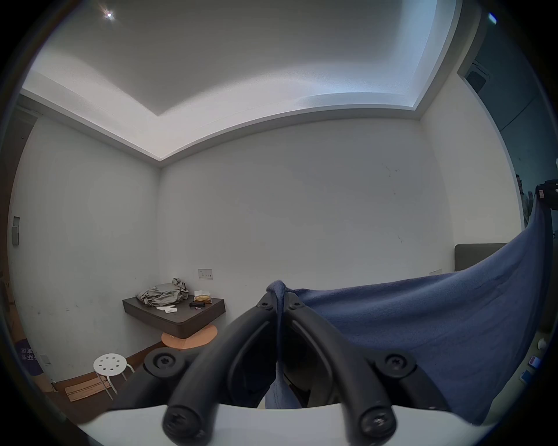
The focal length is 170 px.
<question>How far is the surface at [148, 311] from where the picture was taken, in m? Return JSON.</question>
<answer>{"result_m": 0.94}</answer>
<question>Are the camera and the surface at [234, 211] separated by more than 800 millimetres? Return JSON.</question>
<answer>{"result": true}</answer>
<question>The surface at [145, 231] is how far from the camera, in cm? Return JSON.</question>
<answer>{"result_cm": 153}</answer>
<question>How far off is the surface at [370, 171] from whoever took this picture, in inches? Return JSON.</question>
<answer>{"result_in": 49}</answer>
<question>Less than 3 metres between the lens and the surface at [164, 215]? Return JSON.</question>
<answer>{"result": true}</answer>
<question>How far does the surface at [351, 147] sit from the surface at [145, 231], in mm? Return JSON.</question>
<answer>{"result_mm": 2373}</answer>
